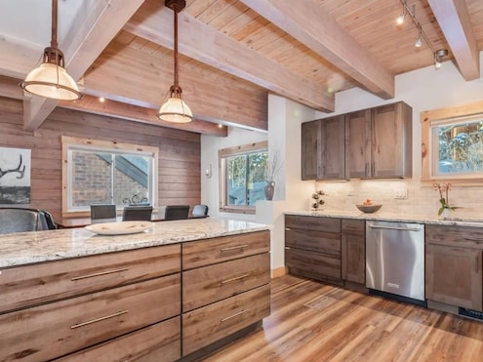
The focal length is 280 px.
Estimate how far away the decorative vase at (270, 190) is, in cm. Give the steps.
Edges: (270, 181), (269, 200)
Real size: about 27.8 cm
Size in the image = sqrt((270 - 269)^2 + (200 - 181)^2) = 19 px
Distance from the camera = focal length * real size / size in the image = 280 * 27.8 / 19 = 409.7 cm
